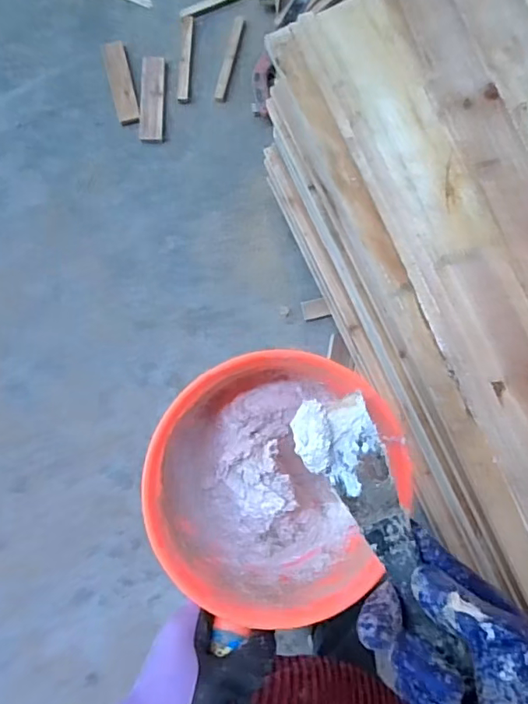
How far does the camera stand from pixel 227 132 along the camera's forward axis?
1.130 m

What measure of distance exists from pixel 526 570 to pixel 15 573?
0.993m

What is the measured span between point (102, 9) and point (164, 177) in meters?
0.451

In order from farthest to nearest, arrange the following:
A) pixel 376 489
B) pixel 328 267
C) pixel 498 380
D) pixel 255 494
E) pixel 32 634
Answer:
pixel 32 634
pixel 328 267
pixel 498 380
pixel 255 494
pixel 376 489

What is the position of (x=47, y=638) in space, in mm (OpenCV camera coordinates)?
(-445, 591, 1047)

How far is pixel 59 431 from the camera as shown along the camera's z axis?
1094 mm

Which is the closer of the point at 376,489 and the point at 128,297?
the point at 376,489

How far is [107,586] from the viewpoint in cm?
105.2

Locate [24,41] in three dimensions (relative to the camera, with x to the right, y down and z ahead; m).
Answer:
(-0.572, -0.741, 1.213)

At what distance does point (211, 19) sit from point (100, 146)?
39.1cm

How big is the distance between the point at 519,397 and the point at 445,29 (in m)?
0.432

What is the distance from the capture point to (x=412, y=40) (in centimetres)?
59.1

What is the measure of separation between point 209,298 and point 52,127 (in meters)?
0.545

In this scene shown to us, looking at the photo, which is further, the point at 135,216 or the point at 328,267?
the point at 135,216

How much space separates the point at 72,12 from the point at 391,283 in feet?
3.710

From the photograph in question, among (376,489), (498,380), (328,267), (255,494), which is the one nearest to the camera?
(376,489)

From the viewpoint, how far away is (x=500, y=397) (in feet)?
1.836

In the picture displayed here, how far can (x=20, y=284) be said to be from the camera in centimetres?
112.6

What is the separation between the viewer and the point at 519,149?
578mm

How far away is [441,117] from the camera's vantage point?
0.584 metres

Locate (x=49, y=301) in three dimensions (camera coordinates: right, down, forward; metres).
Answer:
(-0.468, -0.110, 1.109)

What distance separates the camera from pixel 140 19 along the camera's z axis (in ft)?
3.834
